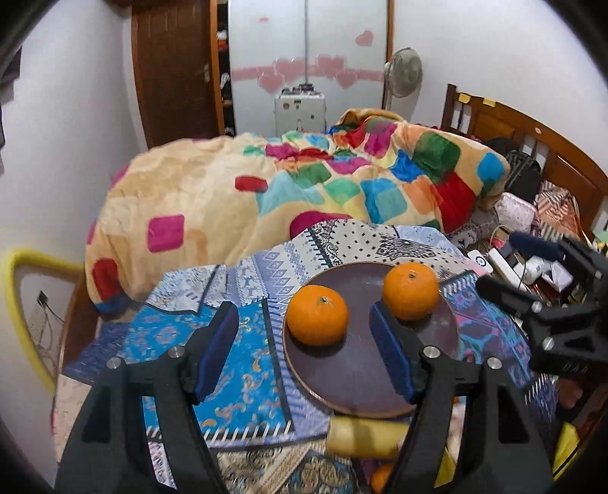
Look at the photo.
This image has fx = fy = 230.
will need to grip the orange at (x=317, y=312), how wide is it
Measure in centimetres. Number only. 6.1
Find the distance between the dark purple plate and the camera. Measure in centimetres. Number only. 20.3
Let me know the depth of the orange at (x=317, y=312). Measure in centimetres. Number only. 21.0
distance camera the colourful blanket at (x=189, y=203)
Measure in centimetres. Number only. 47.8
